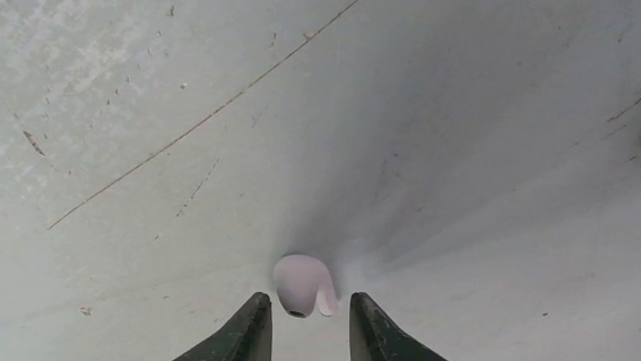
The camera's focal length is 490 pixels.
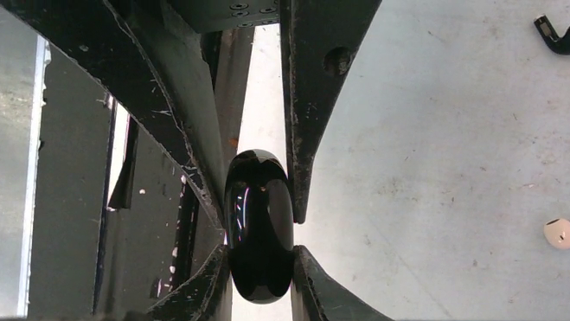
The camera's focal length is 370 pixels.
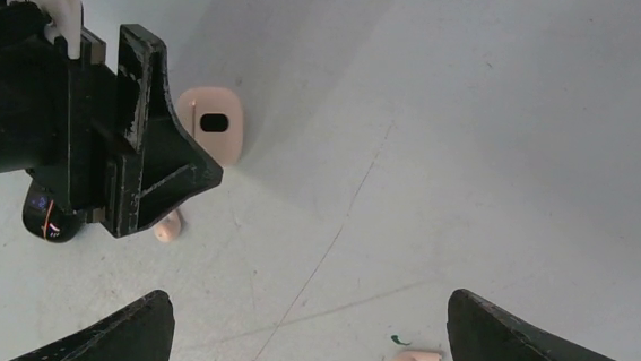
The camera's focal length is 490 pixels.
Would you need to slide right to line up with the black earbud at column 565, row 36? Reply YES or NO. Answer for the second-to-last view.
YES
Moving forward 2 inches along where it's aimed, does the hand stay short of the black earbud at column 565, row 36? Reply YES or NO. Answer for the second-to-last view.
YES
